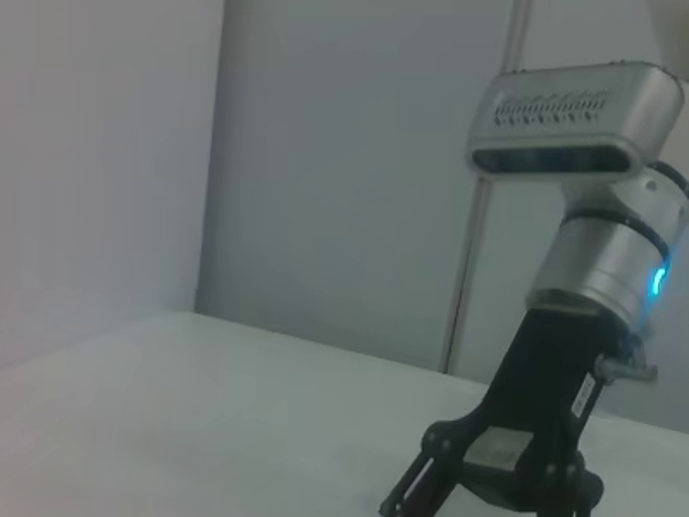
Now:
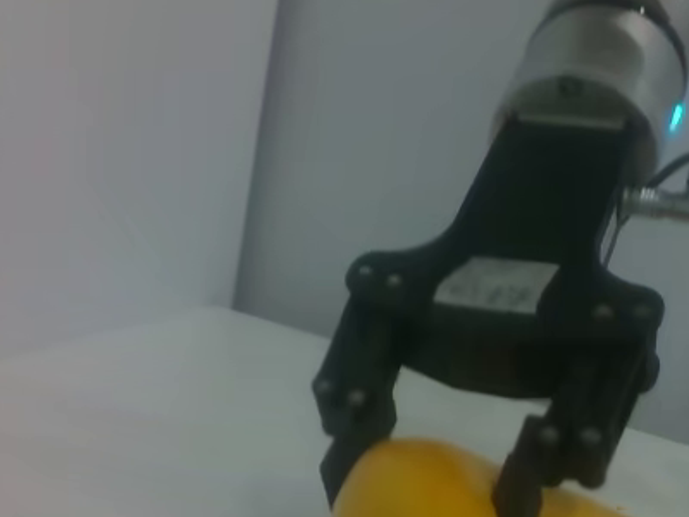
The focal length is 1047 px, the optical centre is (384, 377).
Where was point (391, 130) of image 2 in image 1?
[351, 120]
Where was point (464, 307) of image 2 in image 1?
moved
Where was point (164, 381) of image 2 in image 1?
[134, 398]
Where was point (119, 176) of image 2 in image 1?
[74, 186]
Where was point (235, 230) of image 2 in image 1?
[195, 230]
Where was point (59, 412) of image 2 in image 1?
[29, 441]
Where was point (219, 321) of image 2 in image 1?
[185, 325]
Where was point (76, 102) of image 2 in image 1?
[25, 114]
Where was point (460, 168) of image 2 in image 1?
[423, 157]
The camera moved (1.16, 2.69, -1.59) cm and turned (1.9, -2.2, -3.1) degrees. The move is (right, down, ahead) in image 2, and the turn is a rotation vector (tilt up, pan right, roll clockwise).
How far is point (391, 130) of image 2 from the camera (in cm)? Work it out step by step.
Match in image 1: (351, 120)
Lens distortion: small
Corrected for the turn = (351, 120) rotated by (-1.9, 2.2, 3.1) degrees = (404, 156)
Disparity in y = 156 - 130 = 26 px
Pixels from centre = 156 - 377 = -221 px
Depth = (focal length · move down - pixels from centre · move ahead) / disparity = (1047 · 2.69 - (-221) · (-1.59)) / 26 = (2816.43 - 351.39) / 26 = 2465.04 / 26 = 94.8 cm
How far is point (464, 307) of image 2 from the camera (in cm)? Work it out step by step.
Match in image 1: it moved, so can't triangulate
Depth ≈ 34.0 cm
